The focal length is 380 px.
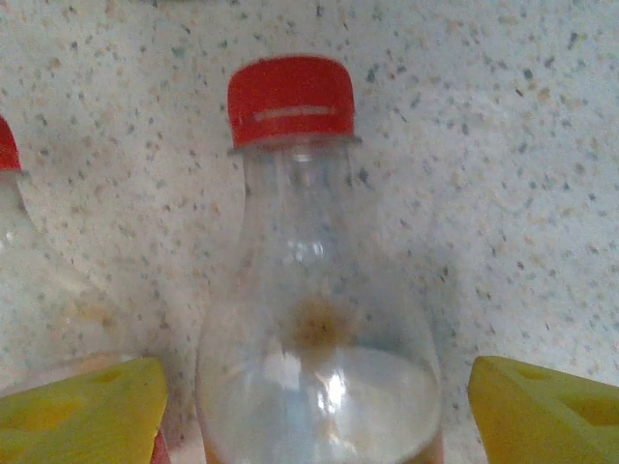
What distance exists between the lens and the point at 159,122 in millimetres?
125

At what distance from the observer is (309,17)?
11.7 cm

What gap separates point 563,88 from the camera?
11.5cm

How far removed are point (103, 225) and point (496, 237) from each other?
0.437ft

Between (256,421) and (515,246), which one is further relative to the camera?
(515,246)

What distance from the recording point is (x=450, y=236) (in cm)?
12.4

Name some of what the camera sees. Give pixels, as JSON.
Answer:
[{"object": "red-capped bottle", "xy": [320, 320]}]

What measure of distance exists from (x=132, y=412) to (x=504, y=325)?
0.372ft

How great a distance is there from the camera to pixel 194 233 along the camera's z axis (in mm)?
129

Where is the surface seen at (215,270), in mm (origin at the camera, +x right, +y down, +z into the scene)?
(-33, 12, 131)

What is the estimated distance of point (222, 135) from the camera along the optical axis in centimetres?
12.4

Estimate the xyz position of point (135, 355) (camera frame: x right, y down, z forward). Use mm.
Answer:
(-64, 43, 137)

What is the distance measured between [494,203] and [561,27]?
0.056 meters

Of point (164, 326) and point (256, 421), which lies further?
point (164, 326)

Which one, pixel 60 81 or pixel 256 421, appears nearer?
pixel 256 421

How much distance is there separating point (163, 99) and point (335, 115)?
69mm

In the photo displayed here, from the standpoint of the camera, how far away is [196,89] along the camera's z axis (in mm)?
123

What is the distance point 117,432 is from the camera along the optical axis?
72 mm
